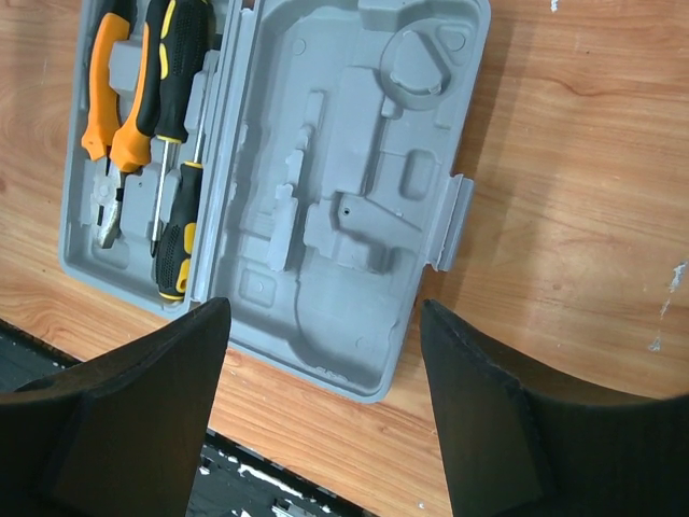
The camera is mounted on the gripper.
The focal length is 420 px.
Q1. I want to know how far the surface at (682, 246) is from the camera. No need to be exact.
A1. It's roughly 180mm from the lens.

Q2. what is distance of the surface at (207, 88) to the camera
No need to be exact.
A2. It's about 240mm away.

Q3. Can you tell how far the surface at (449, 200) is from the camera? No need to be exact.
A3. Somewhere near 177mm.

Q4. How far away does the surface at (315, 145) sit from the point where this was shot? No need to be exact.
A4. The camera is 228mm from the surface at (315, 145).

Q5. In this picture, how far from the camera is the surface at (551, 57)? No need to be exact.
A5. I'd estimate 191mm.

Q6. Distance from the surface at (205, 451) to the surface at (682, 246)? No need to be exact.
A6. Roughly 302mm.

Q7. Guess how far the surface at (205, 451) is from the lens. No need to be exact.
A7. 290mm.

